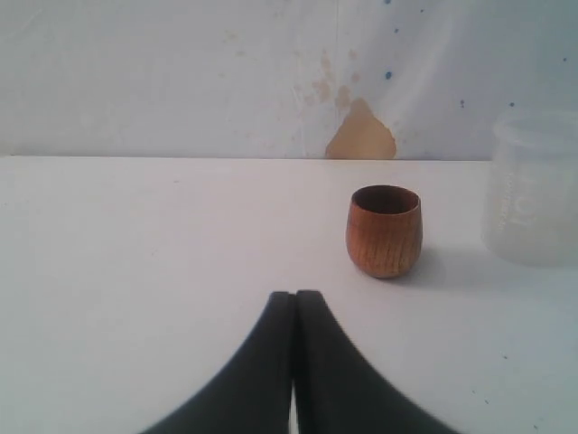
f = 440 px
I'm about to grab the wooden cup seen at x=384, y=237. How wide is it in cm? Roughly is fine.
7 cm.
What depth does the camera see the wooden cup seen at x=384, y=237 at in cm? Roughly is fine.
42 cm.
